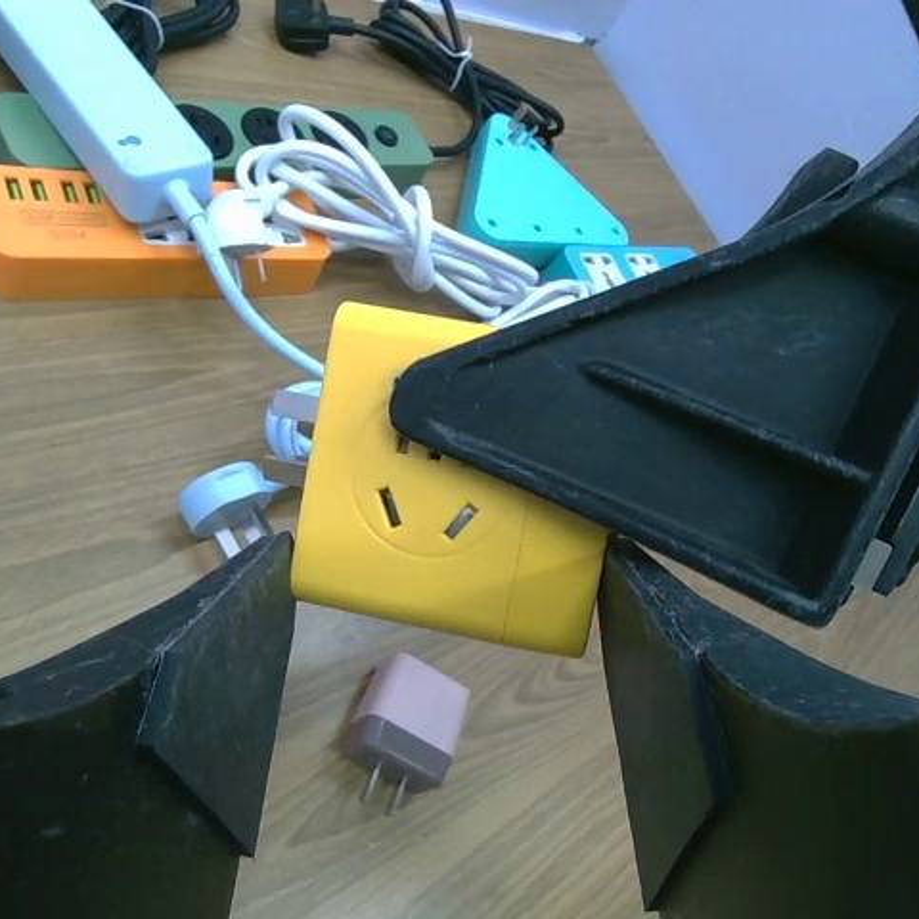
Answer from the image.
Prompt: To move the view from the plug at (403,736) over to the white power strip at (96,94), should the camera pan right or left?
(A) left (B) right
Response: A

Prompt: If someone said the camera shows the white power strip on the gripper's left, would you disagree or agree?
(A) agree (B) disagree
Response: A

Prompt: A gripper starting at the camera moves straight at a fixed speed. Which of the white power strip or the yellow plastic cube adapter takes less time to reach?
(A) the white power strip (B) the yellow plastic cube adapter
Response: B

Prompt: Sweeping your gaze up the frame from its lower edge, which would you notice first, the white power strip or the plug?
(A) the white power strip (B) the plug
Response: B

